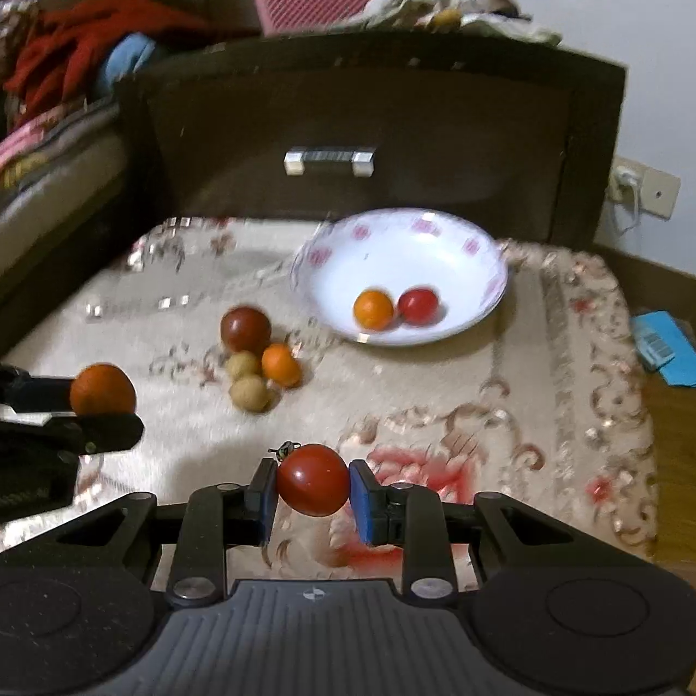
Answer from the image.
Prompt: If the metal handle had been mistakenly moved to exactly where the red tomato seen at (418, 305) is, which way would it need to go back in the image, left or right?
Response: left

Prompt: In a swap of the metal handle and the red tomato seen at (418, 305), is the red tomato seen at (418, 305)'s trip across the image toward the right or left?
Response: left

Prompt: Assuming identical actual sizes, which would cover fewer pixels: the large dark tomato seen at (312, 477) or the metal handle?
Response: the metal handle

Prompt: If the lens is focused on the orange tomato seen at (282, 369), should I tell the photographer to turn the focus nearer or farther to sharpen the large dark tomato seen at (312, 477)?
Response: nearer

